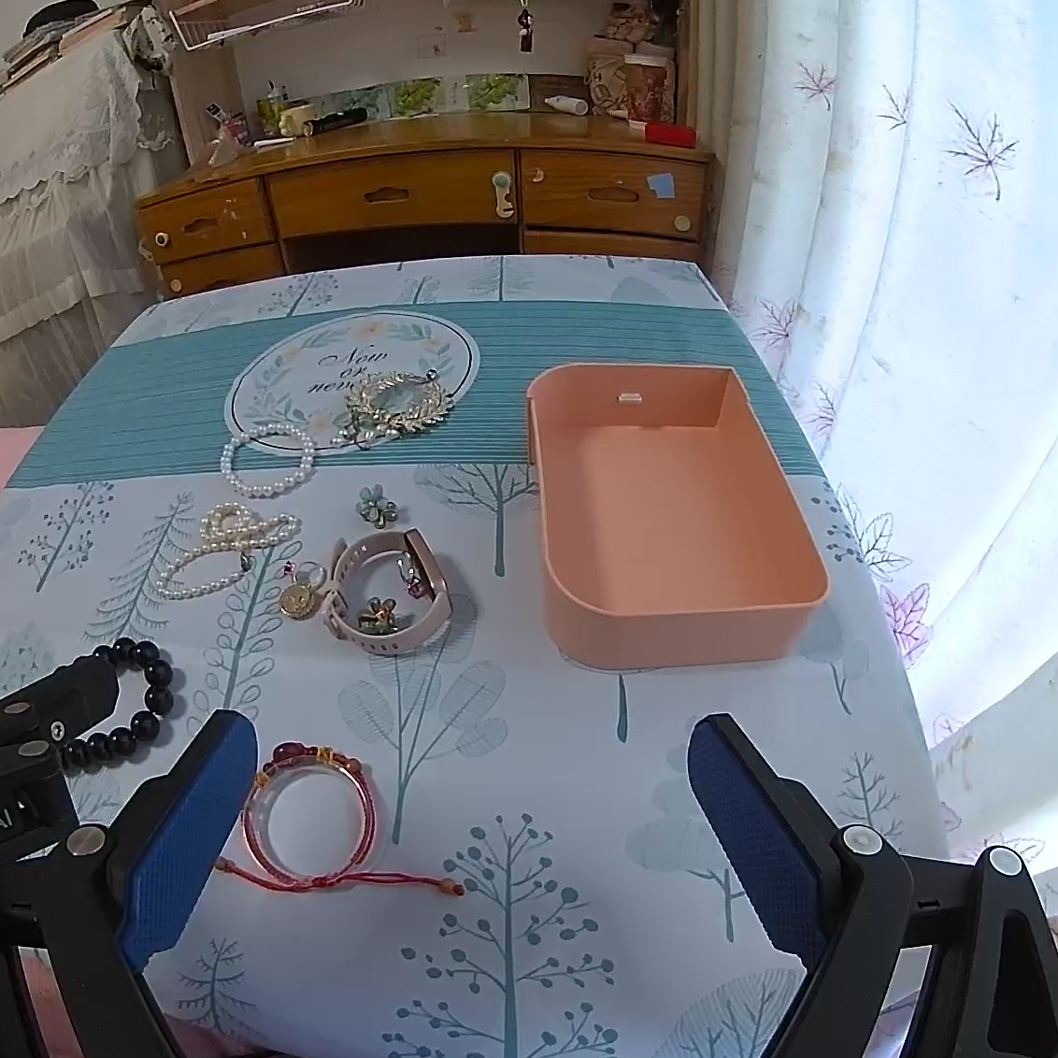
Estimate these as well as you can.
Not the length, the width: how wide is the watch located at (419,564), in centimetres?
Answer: around 6 cm
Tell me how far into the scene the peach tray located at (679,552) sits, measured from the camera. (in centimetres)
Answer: around 29 cm
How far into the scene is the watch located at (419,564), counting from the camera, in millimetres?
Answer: around 274 mm
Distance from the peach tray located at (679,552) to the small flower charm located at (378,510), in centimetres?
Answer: around 17 cm
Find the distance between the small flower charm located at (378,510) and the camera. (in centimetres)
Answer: around 31 cm
